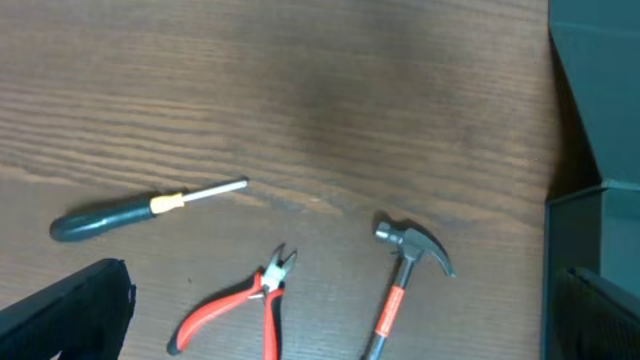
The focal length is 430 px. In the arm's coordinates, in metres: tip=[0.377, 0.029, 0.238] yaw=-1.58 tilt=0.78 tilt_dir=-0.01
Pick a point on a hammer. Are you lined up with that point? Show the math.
Hammer: at (414, 244)
Going straight down, the gripper lands at: (339, 280)
Error right in the picture ≈ 0.056 m
Error up in the picture ≈ 0.027 m
Picture right, in the arm's axes = (cos(yaw), sin(yaw)) = (cos(-1.58), sin(-1.58)) = (-0.009, -1.000)
Picture up, in the arm's axes = (-sin(yaw), cos(yaw)) = (1.000, -0.009)
Move = error right × picture right + error up × picture up = 0.056 × (-0.009, -1.000) + 0.027 × (1.000, -0.009) = (0.026, -0.056) m
New position = tip + move = (0.377, 0.029) + (0.026, -0.056) = (0.403, -0.027) m
Distance to move = √(0.026² + (-0.056)²) = 0.062 m
Lined up (within 0.02 m)? 0.062 ≥ 0.02, so no
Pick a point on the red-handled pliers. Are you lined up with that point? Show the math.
Red-handled pliers: at (266, 287)
Going straight down, the gripper lands at: (339, 280)
Error right in the picture ≈ -0.055 m
Error up in the picture ≈ -0.006 m
Picture right, in the arm's axes = (cos(yaw), sin(yaw)) = (cos(-1.58), sin(-1.58)) = (-0.009, -1.000)
Picture up, in the arm's axes = (-sin(yaw), cos(yaw)) = (1.000, -0.009)
Move = error right × picture right + error up × picture up = -0.055 × (-0.009, -1.000) + (-0.006) × (1.000, -0.009) = (-0.006, 0.055) m
New position = tip + move = (0.377, 0.029) + (-0.006, 0.055) = (0.371, 0.084) m
Distance to move = √((-0.006)² + 0.055²) = 0.055 m
Lined up (within 0.02 m)? 0.055 ≥ 0.02, so no
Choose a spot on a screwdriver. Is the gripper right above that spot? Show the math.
Screwdriver: at (79, 227)
Going straight down, the gripper lands at: (339, 280)
Error right in the picture ≈ -0.195 m
Error up in the picture ≈ 0.035 m
Picture right, in the arm's axes = (cos(yaw), sin(yaw)) = (cos(-1.58), sin(-1.58)) = (-0.009, -1.000)
Picture up, in the arm's axes = (-sin(yaw), cos(yaw)) = (1.000, -0.009)
Move = error right × picture right + error up × picture up = -0.195 × (-0.009, -1.000) + 0.035 × (1.000, -0.009) = (0.037, 0.195) m
New position = tip + move = (0.377, 0.029) + (0.037, 0.195) = (0.414, 0.224) m
Distance to move = √(0.037² + 0.195²) = 0.198 m
Lined up (within 0.02 m)? 0.198 ≥ 0.02, so no
